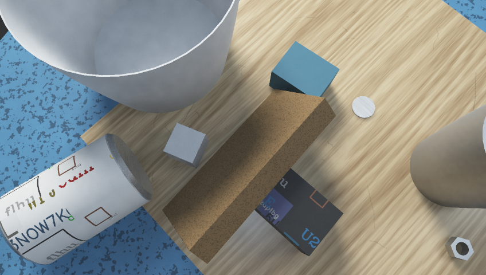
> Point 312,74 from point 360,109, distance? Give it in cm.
~7.3 cm.
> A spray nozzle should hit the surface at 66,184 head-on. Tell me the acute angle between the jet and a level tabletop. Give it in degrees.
~85°.
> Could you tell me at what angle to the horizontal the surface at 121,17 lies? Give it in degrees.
~0°.
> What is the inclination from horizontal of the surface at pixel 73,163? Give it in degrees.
~30°.
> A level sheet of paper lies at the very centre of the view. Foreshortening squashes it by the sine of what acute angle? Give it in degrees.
~75°.
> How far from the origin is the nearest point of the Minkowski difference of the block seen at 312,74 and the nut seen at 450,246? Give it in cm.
~18.7 cm.
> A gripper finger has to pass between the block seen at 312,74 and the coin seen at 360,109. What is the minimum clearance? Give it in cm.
~3.1 cm.
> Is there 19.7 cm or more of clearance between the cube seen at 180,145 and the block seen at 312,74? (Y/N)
N.
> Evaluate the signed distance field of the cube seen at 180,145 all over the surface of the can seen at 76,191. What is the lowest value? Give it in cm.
~2.8 cm.
